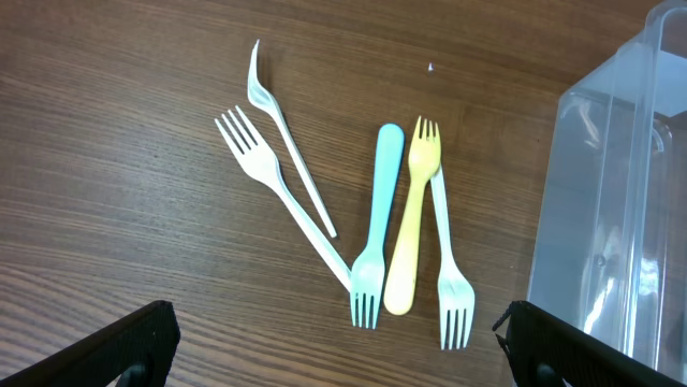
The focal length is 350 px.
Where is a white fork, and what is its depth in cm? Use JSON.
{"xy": [456, 294], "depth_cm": 26.1}
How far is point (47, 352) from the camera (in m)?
0.231
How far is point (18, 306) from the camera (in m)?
0.235
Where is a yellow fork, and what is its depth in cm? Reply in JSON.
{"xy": [425, 145], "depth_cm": 28.3}
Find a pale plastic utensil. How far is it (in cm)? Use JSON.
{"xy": [368, 264], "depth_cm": 26.1}
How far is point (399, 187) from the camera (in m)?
0.281
